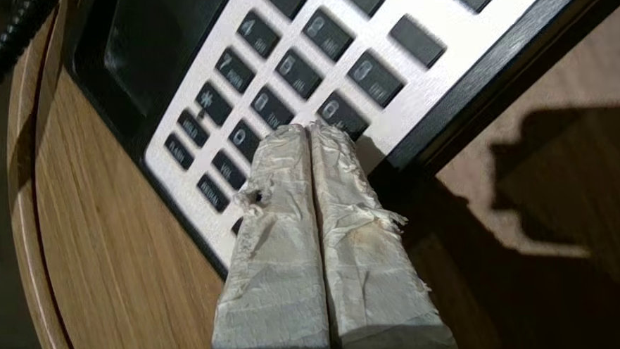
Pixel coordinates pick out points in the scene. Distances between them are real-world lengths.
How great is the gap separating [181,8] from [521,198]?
0.134m

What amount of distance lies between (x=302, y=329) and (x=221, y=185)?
101 millimetres

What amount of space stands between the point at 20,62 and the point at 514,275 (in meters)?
0.280

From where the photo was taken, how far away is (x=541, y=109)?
0.151 m

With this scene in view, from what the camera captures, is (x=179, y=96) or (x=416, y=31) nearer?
(x=416, y=31)

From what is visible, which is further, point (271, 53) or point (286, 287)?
point (271, 53)

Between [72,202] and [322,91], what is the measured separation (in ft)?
0.618

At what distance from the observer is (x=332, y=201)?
96 millimetres

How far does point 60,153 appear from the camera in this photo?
255 mm

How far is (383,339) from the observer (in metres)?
0.071

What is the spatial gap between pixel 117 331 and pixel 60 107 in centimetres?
13.2

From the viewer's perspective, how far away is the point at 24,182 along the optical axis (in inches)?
10.48

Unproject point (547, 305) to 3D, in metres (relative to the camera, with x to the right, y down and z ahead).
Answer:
(0.077, 0.043, 0.158)

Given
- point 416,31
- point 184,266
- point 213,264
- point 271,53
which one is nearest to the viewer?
point 416,31

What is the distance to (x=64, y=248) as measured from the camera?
260mm

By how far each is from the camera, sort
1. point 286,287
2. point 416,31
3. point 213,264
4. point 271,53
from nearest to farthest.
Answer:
point 286,287, point 416,31, point 271,53, point 213,264

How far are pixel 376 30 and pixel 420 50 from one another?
14mm

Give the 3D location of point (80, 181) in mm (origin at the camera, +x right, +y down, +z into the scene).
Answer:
(-131, 4, 249)

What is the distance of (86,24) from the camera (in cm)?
19.1

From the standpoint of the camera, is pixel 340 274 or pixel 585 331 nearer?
pixel 340 274

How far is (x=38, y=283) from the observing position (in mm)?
269

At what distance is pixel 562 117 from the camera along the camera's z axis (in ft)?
0.490

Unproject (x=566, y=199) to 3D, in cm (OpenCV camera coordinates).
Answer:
(8.0, 0.8, 15.2)
